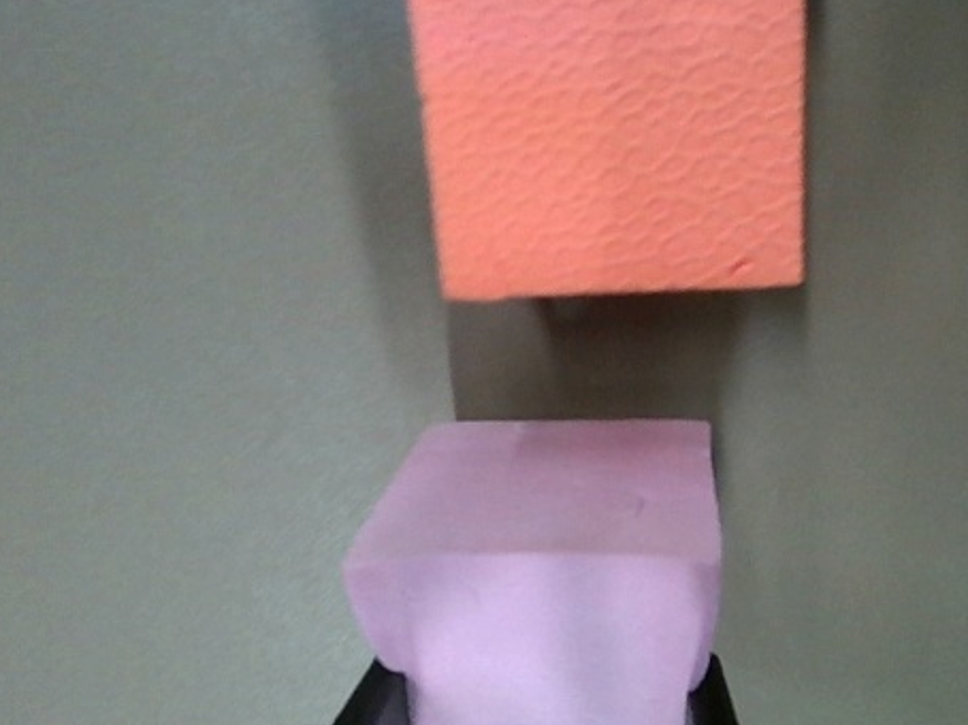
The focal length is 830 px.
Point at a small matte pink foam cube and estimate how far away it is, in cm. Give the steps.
Pixel: (534, 568)
Endpoints: (363, 629), (713, 629)
Apparent size = 713 − 363 = 350 px
True size ≈ 5.9 cm
Distance from the camera = focal length × true size ÷ apparent size = 830 × 5.9 ÷ 350 = 14.0 cm
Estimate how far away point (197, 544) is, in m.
0.209
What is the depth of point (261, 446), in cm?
20.2
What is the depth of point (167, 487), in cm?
20.3
